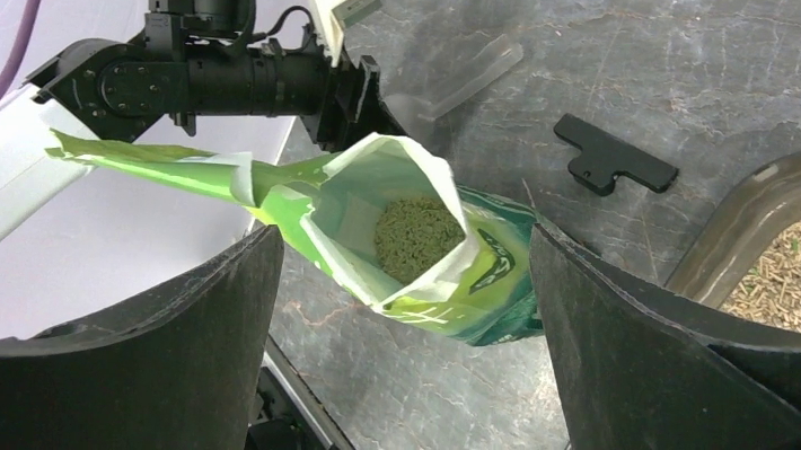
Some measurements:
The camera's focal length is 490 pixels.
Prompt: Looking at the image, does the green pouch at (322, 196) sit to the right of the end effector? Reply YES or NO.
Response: NO

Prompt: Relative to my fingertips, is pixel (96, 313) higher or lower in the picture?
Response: lower

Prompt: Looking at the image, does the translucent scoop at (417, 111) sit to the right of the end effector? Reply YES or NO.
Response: YES

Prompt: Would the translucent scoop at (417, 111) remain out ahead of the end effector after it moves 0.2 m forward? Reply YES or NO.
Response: YES

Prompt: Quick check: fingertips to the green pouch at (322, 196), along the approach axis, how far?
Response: ~7 cm

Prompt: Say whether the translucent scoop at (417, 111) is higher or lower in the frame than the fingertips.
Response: higher

